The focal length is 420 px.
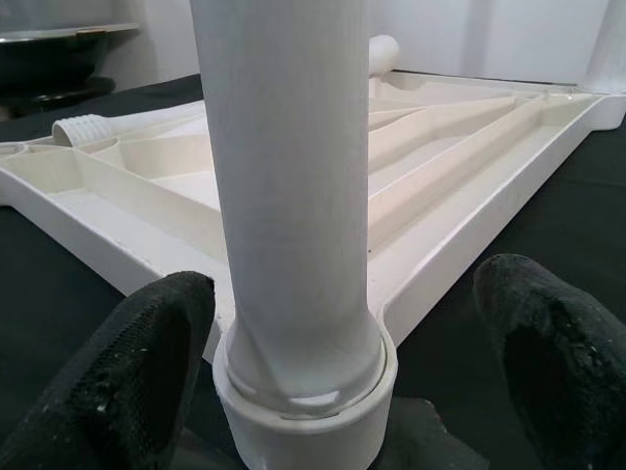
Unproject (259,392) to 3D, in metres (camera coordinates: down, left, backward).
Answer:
(0.036, 0.012, -0.096)

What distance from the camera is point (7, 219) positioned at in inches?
11.17

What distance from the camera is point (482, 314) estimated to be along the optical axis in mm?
94

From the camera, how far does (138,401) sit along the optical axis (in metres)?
0.06

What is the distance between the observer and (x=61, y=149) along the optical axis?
30.9cm

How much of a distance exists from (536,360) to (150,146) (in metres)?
0.33

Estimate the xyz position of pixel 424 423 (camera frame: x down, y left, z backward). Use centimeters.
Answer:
(5.8, -3.5, -13.0)

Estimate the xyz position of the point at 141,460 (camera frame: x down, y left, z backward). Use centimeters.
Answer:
(3.5, 2.7, -6.5)

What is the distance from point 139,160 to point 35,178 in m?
0.07

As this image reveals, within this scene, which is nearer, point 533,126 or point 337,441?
point 337,441

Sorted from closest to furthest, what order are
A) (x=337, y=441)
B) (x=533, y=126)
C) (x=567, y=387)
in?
(x=567, y=387)
(x=337, y=441)
(x=533, y=126)

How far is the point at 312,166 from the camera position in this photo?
0.244ft

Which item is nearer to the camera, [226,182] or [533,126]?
[226,182]

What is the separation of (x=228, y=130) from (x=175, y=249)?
15.1 centimetres

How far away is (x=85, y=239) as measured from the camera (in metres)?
0.19

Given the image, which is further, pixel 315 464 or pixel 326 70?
pixel 315 464

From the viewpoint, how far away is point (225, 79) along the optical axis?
0.231 feet

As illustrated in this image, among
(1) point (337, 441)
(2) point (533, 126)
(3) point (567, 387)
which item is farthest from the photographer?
(2) point (533, 126)

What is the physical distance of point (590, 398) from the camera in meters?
0.06

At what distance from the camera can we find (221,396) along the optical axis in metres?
0.10

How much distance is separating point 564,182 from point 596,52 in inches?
7.80

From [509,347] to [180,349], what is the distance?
6.4 centimetres
